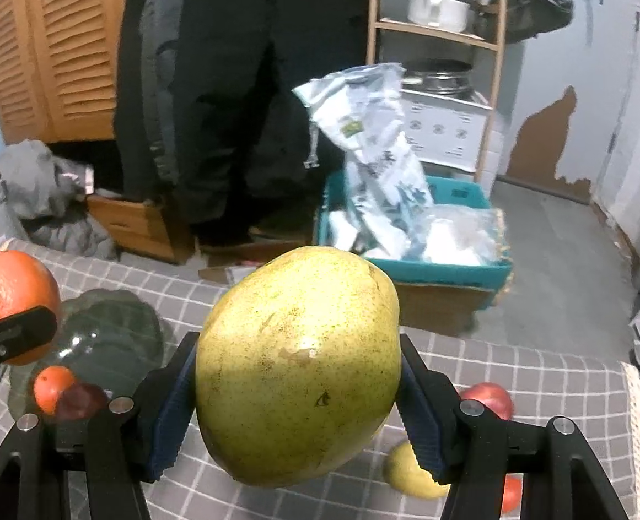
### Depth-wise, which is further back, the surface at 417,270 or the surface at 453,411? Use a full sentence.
Comparing the surface at 453,411 and the surface at 417,270, the more distant object is the surface at 417,270.

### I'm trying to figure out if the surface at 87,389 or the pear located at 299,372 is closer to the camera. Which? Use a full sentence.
The nearer to the camera, of the surface at 87,389 and the pear located at 299,372, is the pear located at 299,372.

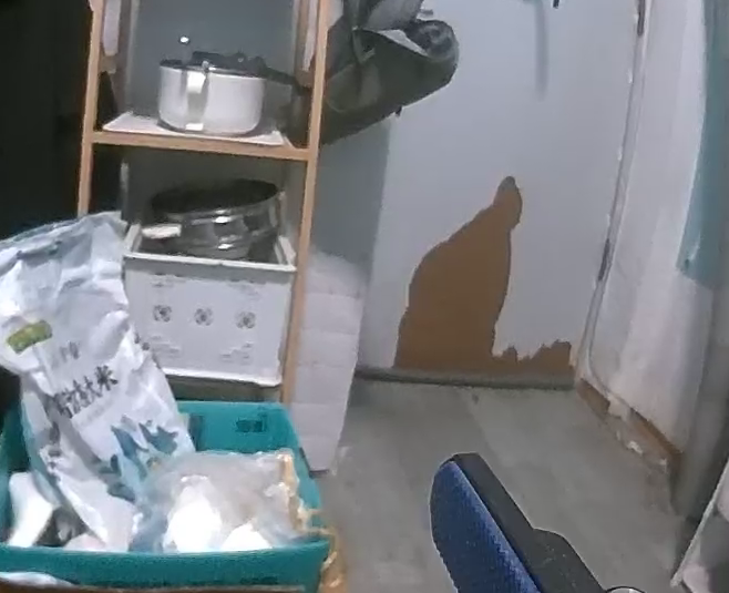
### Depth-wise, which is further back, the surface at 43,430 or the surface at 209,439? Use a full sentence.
Comparing the surface at 209,439 and the surface at 43,430, the more distant object is the surface at 209,439.

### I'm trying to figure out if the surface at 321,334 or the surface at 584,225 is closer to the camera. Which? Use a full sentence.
The nearer to the camera, of the surface at 321,334 and the surface at 584,225, is the surface at 321,334.

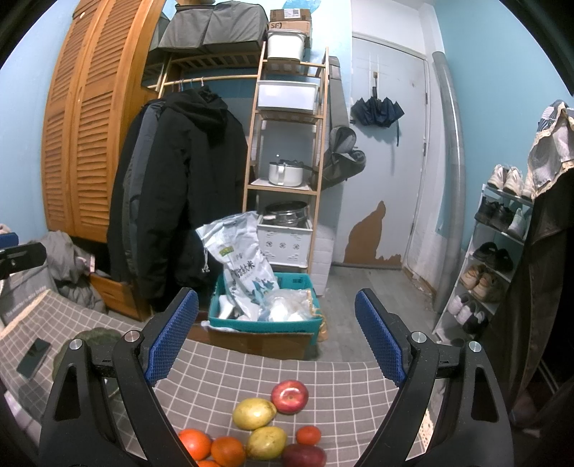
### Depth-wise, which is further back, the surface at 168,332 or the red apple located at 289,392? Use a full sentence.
Comparing the red apple located at 289,392 and the surface at 168,332, the more distant object is the red apple located at 289,392.

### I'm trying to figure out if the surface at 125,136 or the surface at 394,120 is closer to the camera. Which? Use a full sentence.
The nearer to the camera, of the surface at 125,136 and the surface at 394,120, is the surface at 125,136.

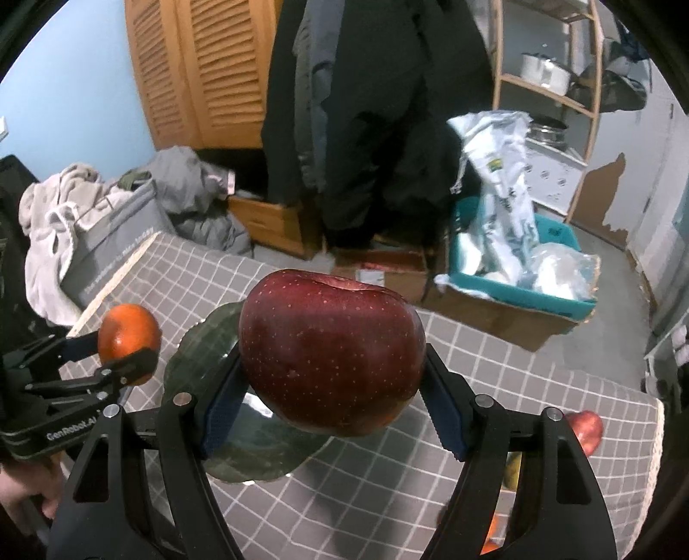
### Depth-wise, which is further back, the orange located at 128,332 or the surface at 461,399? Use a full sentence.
Comparing the surface at 461,399 and the orange located at 128,332, the more distant object is the orange located at 128,332.

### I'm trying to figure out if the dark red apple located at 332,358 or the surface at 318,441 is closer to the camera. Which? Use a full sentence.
The nearer to the camera, of the dark red apple located at 332,358 and the surface at 318,441, is the dark red apple located at 332,358.

